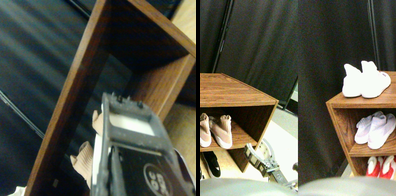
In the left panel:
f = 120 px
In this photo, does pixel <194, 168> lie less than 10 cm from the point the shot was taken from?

No

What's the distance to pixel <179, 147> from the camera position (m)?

0.255 m

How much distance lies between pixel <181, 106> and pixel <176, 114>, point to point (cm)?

2.5 cm

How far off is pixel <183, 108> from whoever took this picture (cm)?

29.7 cm

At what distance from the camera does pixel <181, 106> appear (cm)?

30.6 cm

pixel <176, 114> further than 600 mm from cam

No

